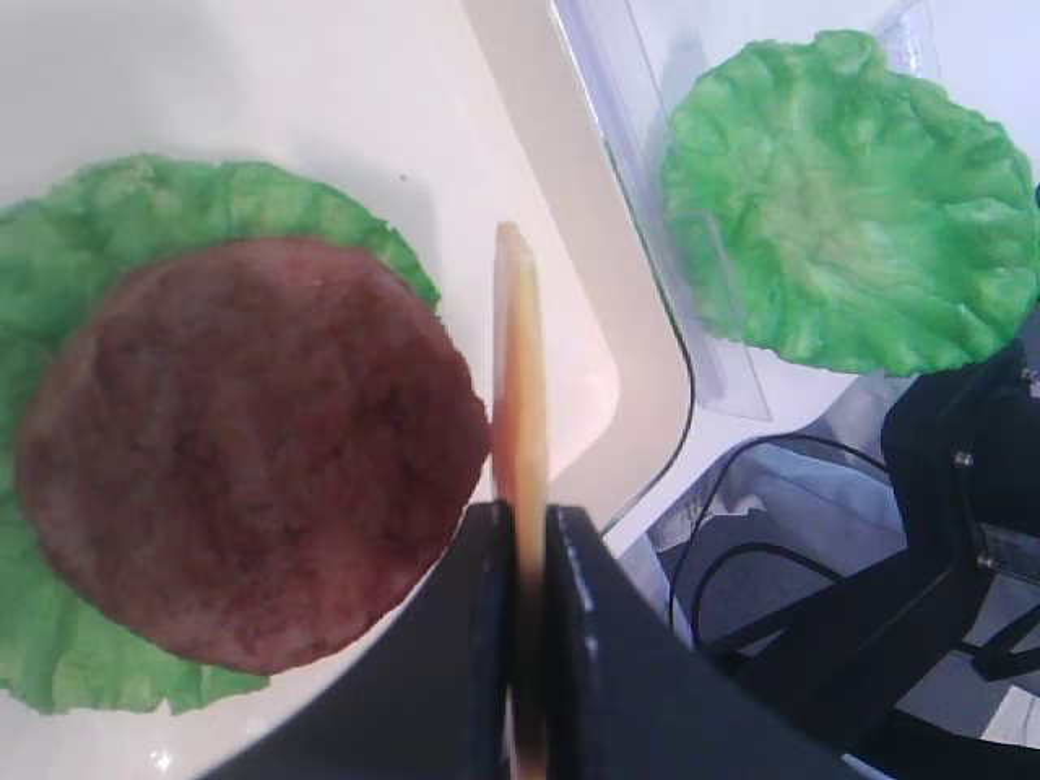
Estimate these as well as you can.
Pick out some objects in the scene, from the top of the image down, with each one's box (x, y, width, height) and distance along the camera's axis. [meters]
1. white tray: [0, 0, 689, 780]; 0.203 m
2. clear plastic container: [554, 0, 385, 421]; 0.247 m
3. white tray: [556, 0, 484, 554]; 0.362 m
4. green lettuce leaf: [663, 31, 377, 344]; 0.241 m
5. green lettuce leaf: [0, 156, 439, 557]; 0.151 m
6. brown meat patty: [16, 239, 473, 434]; 0.156 m

